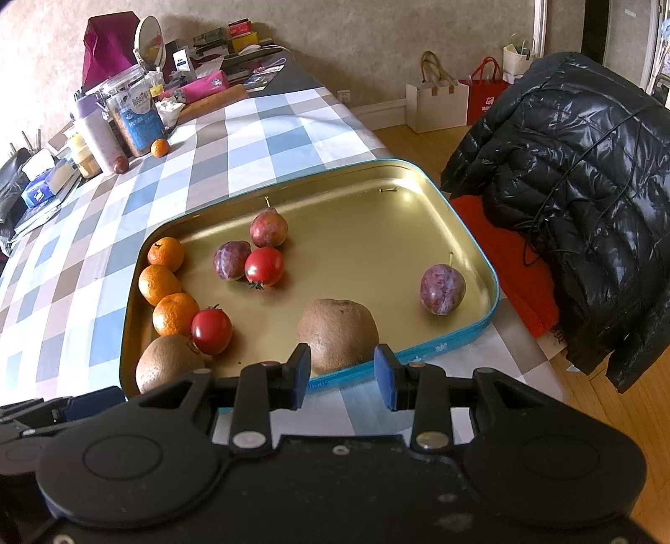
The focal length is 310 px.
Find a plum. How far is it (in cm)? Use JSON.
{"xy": [443, 284], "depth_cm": 21.8}
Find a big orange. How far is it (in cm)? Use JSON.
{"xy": [175, 312], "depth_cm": 23.0}
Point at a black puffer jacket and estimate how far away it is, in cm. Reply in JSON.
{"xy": [566, 159], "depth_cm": 47.7}
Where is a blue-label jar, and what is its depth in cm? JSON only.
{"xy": [126, 95], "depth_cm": 41.9}
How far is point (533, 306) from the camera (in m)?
0.514
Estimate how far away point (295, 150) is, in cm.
42.0
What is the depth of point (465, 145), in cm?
77.3
